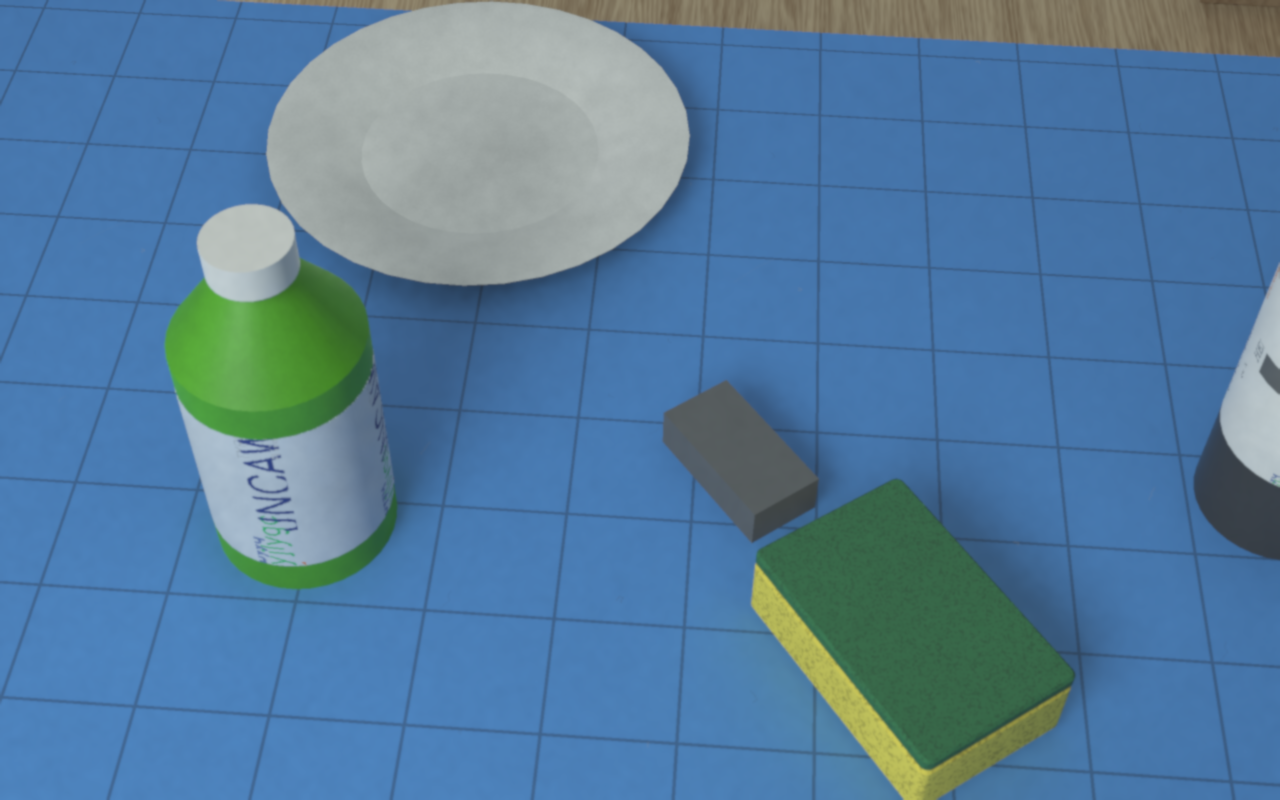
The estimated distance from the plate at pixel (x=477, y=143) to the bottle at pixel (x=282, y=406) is 257 mm.
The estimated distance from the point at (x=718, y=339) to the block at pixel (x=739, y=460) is 79 mm.
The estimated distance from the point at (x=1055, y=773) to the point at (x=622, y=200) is 303 mm.
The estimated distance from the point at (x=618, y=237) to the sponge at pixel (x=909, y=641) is 232 mm.
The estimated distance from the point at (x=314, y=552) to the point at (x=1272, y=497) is 341 mm.
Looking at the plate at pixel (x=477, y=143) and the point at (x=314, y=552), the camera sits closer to the point at (x=314, y=552).
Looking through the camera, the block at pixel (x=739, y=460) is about 661 mm away.
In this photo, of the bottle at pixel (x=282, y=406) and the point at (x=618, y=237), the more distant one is the point at (x=618, y=237).
